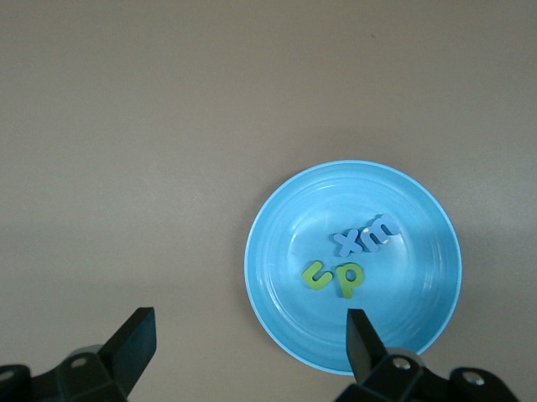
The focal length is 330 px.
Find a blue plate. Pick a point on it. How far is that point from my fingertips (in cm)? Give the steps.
Where the fingertips would meet: at (250, 327), depth ≈ 16.4 cm
Blue plate: at (419, 293), depth ≈ 31.0 cm
Forward = object depth - fingertip depth = 31.0 - 16.4 = 14.6 cm
Right of the fingertips ≈ 15.3 cm
Down from the fingertips ≈ 2.3 cm
Distance = √(forward² + right² + down²) = √(14.6² + 15.3² + 2.3²) = 21.3 cm
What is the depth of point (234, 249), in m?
0.33
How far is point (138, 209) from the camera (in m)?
0.34
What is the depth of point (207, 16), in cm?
34.8
